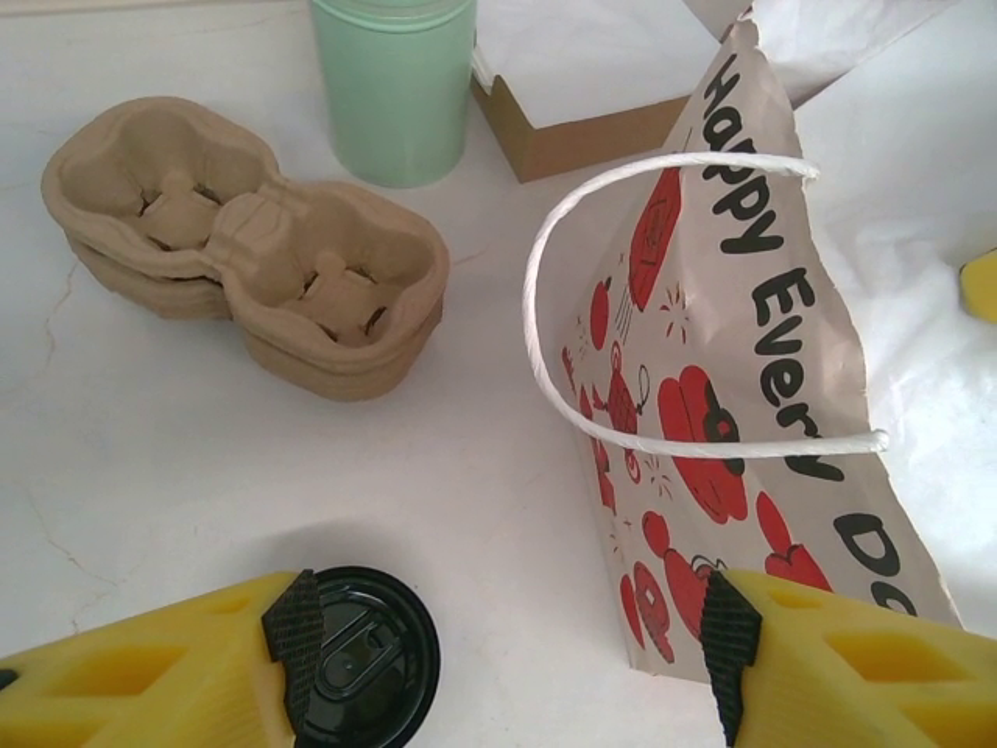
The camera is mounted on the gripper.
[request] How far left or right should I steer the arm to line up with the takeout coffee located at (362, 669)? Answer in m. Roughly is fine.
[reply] The left-right offset of the takeout coffee located at (362, 669) with respect to the end effector is 0.07 metres left.
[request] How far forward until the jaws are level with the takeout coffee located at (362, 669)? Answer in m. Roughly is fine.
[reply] Along the gripper's pointing direction, the takeout coffee located at (362, 669) lies ahead of the fingertips by 0.14 metres.
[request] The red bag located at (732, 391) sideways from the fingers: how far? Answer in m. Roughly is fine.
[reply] The left-right offset of the red bag located at (732, 391) with respect to the end effector is 0.07 metres right.
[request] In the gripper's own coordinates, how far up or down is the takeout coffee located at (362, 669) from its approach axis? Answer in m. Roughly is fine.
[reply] The up/down move of the end effector in its own frame that lines it up with the takeout coffee located at (362, 669) is 0.19 metres down.
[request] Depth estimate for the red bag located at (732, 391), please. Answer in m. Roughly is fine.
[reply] In this image, the depth of the red bag located at (732, 391) is roughly 0.19 metres.
